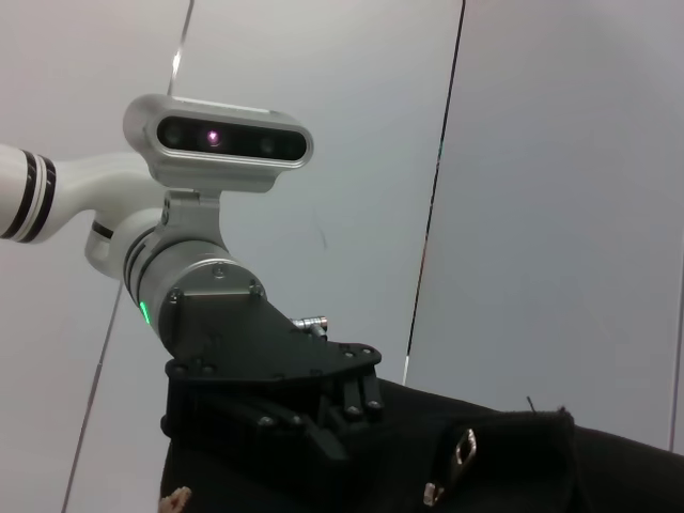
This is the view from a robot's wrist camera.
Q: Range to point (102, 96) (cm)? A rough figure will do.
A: I'd say 75 centimetres.
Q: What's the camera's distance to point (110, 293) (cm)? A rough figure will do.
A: It's 74 centimetres away.
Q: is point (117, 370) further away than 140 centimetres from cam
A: No
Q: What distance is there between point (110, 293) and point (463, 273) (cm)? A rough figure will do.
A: That's roughly 44 centimetres.
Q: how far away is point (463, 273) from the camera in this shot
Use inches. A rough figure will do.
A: Roughly 33 inches.
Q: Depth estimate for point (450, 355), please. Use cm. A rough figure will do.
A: The camera is 83 centimetres from point (450, 355).
